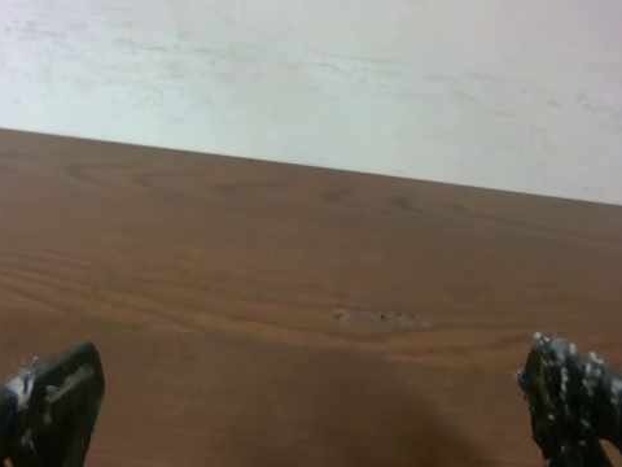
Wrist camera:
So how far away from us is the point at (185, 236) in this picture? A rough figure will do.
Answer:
43 cm
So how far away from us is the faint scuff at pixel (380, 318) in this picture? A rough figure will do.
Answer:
36 cm
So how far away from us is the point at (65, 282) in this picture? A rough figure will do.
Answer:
35 cm
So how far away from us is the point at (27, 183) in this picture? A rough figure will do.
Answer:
49 cm
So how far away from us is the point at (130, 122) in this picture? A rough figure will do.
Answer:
58 cm
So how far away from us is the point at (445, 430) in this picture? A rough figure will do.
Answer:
27 cm
